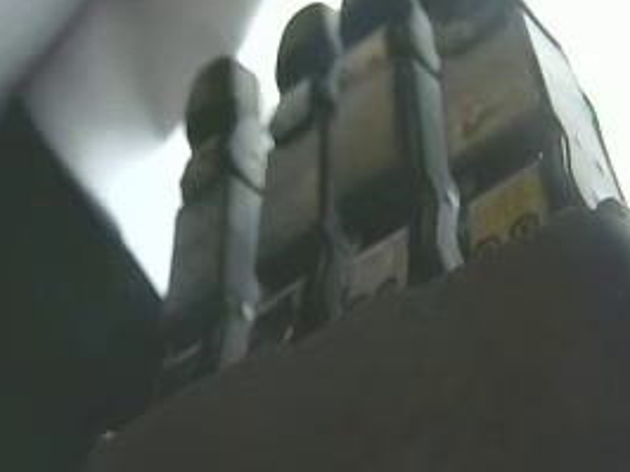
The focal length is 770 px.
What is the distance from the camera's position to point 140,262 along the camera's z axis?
629 millimetres

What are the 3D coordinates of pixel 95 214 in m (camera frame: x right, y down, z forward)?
(-0.184, -0.018, 0.629)

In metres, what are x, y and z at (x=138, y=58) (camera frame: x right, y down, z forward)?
(-0.127, -0.128, 0.536)

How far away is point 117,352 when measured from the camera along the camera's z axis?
0.707m

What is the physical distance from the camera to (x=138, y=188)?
592 millimetres

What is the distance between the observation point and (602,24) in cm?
40.3

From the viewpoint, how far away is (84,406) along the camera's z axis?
29.02 inches

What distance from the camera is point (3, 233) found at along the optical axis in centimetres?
70.3

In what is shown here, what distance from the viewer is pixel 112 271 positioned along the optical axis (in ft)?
2.179

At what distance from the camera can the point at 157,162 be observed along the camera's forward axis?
0.570 metres

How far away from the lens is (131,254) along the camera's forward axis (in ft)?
2.075
